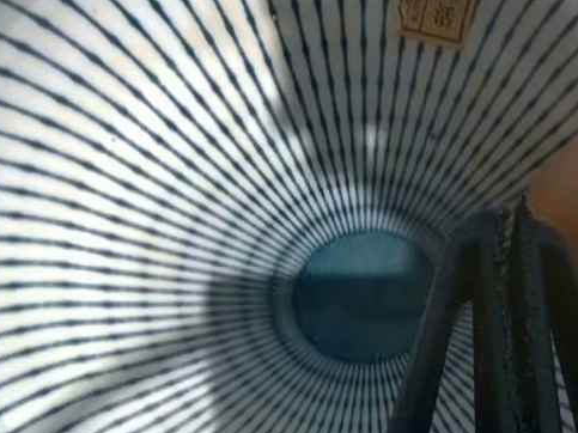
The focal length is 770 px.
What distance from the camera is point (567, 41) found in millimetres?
147

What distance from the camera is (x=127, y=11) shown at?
143mm

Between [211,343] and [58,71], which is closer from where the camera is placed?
[58,71]

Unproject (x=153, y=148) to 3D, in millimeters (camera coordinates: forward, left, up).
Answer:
(155, 25, 12)

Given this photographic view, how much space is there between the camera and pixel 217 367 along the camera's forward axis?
17.2 centimetres

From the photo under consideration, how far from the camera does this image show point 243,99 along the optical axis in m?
0.154

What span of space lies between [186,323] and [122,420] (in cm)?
2.5

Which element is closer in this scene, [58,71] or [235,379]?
[58,71]

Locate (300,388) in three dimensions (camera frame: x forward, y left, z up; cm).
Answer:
(17.4, -0.3, -3.9)

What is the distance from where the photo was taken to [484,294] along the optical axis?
0.106 meters

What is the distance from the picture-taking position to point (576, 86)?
15.0 cm

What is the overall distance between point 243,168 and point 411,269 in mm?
42

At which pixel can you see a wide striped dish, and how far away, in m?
(80,203), 0.157 m

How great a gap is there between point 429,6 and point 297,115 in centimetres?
3.3

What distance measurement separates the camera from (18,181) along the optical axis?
152 millimetres

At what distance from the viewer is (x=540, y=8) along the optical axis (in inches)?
5.72

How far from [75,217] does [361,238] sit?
5.6 centimetres
